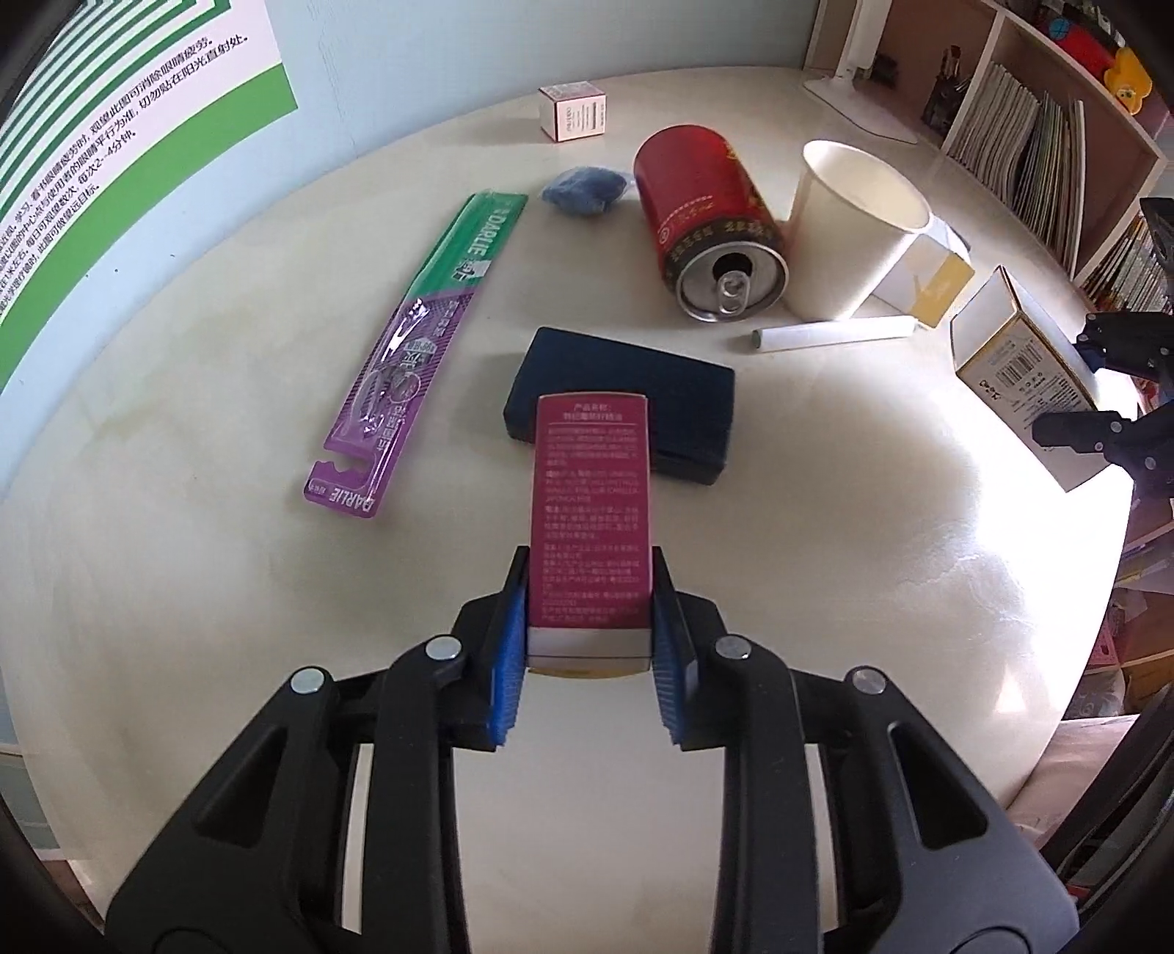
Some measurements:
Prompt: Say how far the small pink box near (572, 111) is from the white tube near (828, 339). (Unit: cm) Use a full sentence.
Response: A straight line from the small pink box near (572, 111) to the white tube near (828, 339) would be 24.7 cm long.

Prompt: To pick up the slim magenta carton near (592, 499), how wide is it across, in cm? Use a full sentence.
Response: The real-world width of the slim magenta carton near (592, 499) is close to 2.7 cm.

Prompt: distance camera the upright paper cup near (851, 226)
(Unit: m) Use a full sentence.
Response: The estimated depth of the upright paper cup near (851, 226) from the camera is 0.147 m.

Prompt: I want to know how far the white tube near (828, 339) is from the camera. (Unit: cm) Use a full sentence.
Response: The camera sees the white tube near (828, 339) at a depth of 21.1 cm.

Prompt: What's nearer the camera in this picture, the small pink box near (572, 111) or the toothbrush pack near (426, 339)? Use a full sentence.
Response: Comparing the small pink box near (572, 111) with the toothbrush pack near (426, 339), the nearer to the camera is the toothbrush pack.

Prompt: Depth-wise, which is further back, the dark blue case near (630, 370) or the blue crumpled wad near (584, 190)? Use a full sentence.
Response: In this photo, of the dark blue case near (630, 370) and the blue crumpled wad near (584, 190), the more distant one is the blue crumpled wad.

